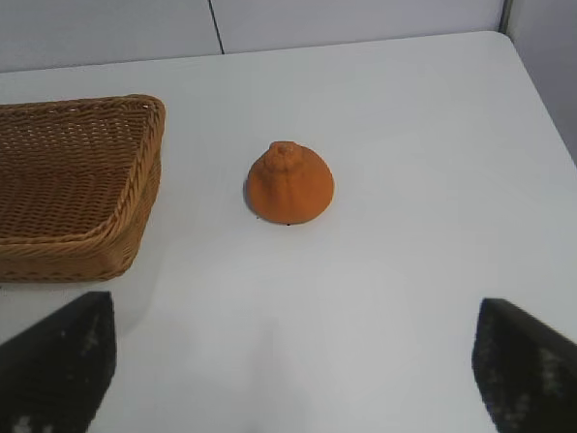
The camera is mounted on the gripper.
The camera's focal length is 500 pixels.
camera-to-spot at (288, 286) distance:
49.2cm
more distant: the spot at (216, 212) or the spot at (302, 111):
the spot at (302, 111)
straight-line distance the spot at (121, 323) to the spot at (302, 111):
36.7cm
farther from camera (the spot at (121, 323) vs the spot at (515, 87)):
the spot at (515, 87)
